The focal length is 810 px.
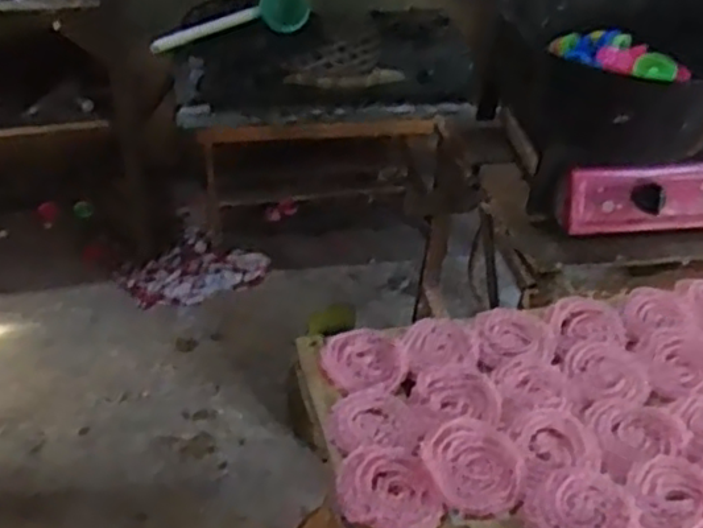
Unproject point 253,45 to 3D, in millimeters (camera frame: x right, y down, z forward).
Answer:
(-223, -499, 1893)

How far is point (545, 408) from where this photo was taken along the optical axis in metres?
0.637

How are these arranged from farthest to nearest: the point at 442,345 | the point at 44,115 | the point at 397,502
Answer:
the point at 44,115 → the point at 442,345 → the point at 397,502

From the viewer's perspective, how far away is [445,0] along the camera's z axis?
7.126ft

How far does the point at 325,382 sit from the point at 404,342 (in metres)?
0.081

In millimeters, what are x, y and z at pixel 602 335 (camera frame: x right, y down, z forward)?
(220, 64, 704)

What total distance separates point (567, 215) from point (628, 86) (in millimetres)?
196

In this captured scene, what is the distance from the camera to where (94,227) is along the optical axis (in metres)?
2.215

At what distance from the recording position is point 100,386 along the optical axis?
179.5cm

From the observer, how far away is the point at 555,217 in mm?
1195

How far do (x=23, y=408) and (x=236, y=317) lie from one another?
1.679 feet

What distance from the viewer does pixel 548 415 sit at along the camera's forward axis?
0.631m

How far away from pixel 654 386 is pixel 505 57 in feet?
2.162

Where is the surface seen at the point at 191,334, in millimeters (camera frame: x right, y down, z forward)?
(-373, 167, 1897)

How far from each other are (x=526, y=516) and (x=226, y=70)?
5.026 feet

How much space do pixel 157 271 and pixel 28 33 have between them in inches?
25.28

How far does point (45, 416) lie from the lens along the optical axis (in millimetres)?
1750

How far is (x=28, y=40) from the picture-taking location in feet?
5.366

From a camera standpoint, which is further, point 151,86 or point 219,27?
point 151,86

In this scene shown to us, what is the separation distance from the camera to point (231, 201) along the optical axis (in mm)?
2243

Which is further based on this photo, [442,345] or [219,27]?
[219,27]

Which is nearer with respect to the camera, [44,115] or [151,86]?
[44,115]

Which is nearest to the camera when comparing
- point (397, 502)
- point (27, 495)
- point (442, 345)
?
point (397, 502)
